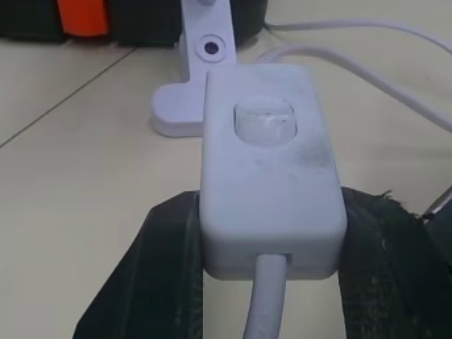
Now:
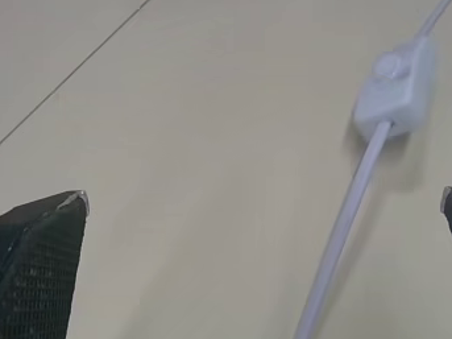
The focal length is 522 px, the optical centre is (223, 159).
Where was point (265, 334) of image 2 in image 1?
out of view
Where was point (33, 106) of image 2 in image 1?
out of view
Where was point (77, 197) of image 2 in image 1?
on the gripper
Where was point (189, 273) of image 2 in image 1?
out of view
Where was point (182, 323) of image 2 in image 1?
out of view
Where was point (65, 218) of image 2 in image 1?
on the gripper
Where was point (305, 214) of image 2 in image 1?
out of view
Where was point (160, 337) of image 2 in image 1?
out of view
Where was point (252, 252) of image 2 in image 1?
out of view
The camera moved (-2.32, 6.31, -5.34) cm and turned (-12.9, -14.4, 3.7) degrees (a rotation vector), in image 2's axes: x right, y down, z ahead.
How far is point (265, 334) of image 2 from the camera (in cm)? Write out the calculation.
In image 1: out of view, so can't triangulate
Depth by eye ≈ 17.6 cm
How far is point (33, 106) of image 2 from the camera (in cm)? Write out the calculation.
In image 1: out of view, so can't triangulate
Depth by eye ≈ 28.4 cm
